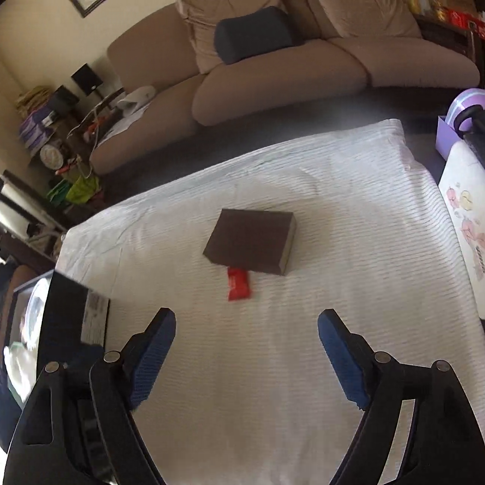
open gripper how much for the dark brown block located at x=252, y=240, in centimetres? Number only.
9.8
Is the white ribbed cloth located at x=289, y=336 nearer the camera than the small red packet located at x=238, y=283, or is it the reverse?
white ribbed cloth
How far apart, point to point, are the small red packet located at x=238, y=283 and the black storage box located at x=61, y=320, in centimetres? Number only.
25.1
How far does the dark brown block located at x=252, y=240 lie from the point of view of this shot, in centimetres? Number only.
25.6
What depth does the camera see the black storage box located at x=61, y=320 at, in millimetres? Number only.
225
